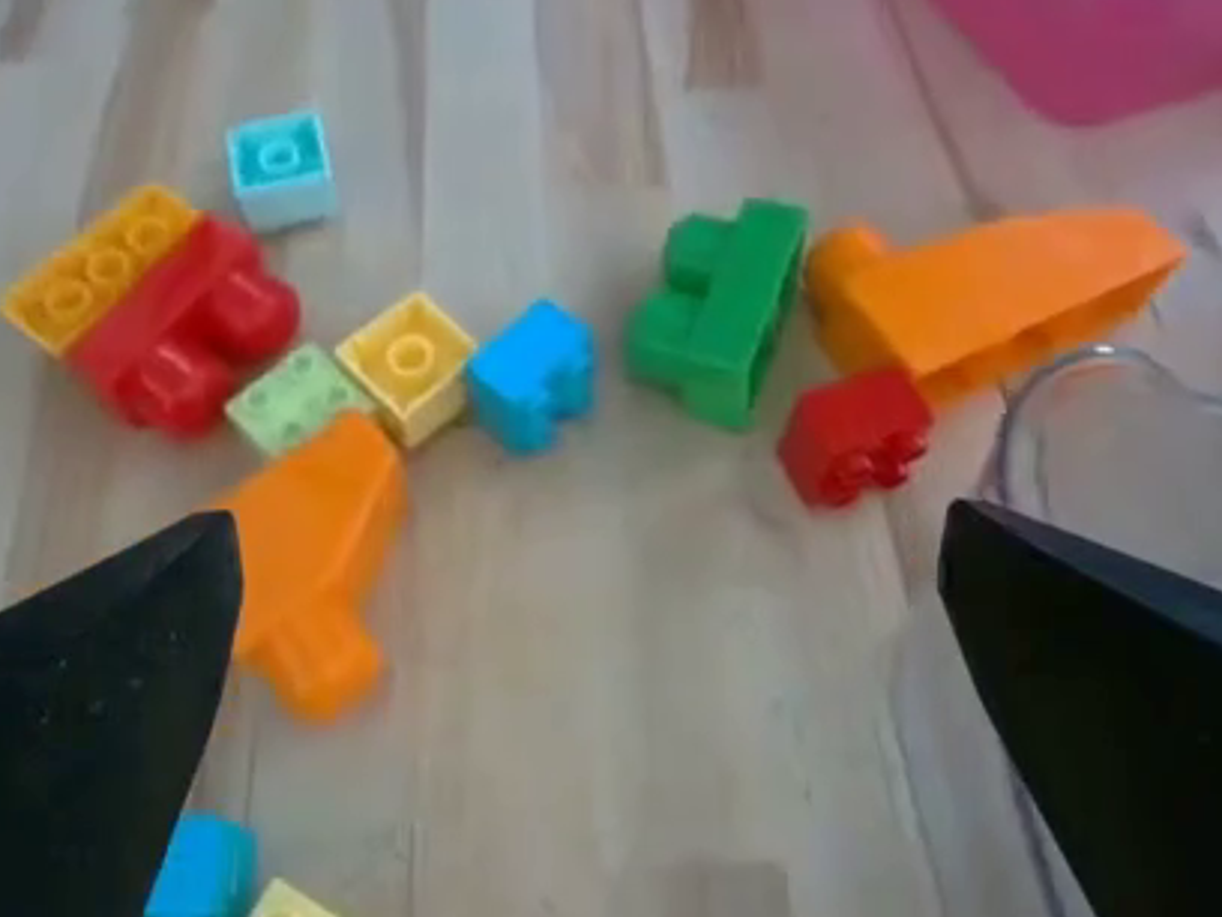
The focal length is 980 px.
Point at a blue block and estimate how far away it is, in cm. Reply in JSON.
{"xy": [528, 376], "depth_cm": 26.5}
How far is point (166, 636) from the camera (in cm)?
8.8
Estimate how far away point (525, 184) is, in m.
0.345
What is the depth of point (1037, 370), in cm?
29.4
